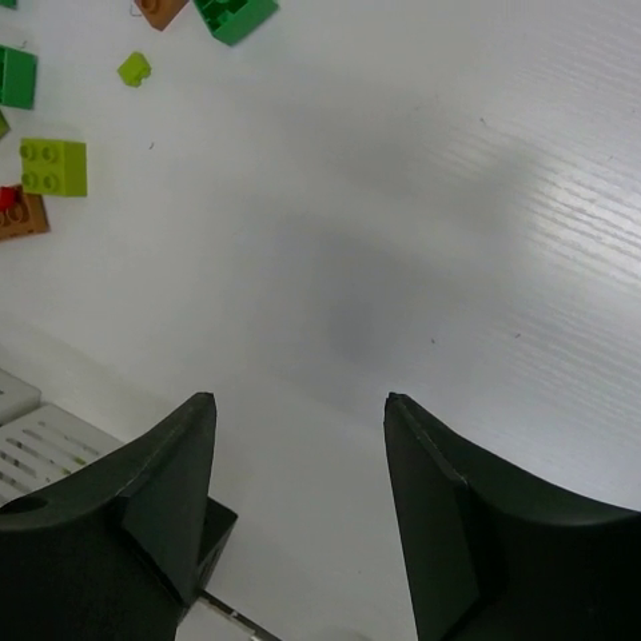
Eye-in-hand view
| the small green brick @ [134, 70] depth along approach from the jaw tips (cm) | 21 |
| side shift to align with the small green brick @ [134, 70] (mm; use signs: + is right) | -90 |
